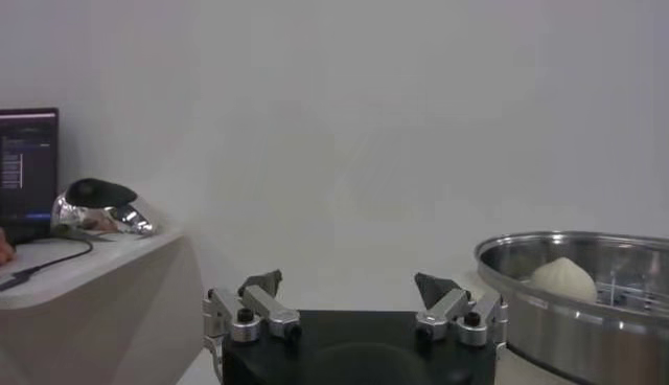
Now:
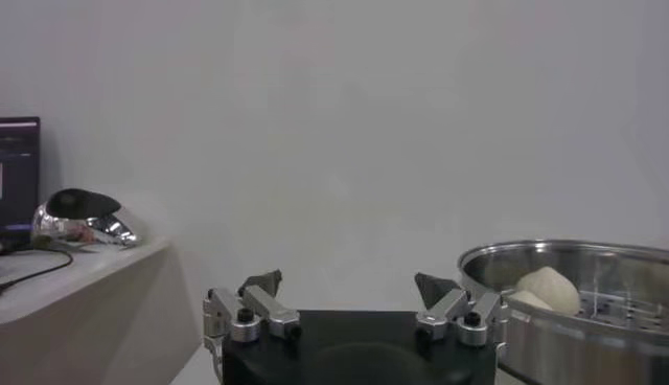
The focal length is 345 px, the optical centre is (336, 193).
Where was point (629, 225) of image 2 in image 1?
[647, 218]
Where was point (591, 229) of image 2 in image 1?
[606, 222]
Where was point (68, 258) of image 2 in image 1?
[87, 246]
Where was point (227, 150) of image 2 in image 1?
[240, 141]
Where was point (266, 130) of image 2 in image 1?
[279, 121]
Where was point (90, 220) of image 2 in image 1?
[107, 209]
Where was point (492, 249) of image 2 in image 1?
[508, 240]
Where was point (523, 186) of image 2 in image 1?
[537, 178]
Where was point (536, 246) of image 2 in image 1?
[553, 237]
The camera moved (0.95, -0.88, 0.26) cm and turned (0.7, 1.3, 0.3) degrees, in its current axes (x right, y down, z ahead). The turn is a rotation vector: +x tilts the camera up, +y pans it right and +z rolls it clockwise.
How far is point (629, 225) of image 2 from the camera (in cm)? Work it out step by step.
In image 1: (647, 218)
Lens distortion: small
Corrected for the turn = (647, 218) rotated by (-0.7, -1.3, -0.3) degrees = (634, 220)
Disparity in x = 634 - 629 = 5 px, too small to triangulate
Depth: about 64.5 cm
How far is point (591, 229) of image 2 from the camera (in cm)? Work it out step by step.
In image 1: (606, 222)
Lens distortion: small
Corrected for the turn = (606, 222) rotated by (-0.7, -1.3, -0.3) degrees = (594, 224)
Disparity in y = 224 - 229 = -5 px, too small to triangulate
Depth: about 65.2 cm
